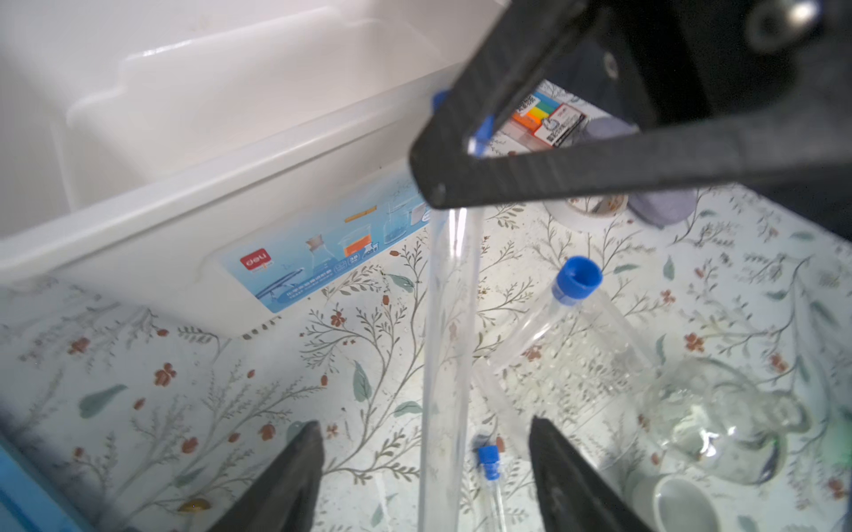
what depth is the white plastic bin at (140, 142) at 274 mm
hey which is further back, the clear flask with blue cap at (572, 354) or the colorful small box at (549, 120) the colorful small box
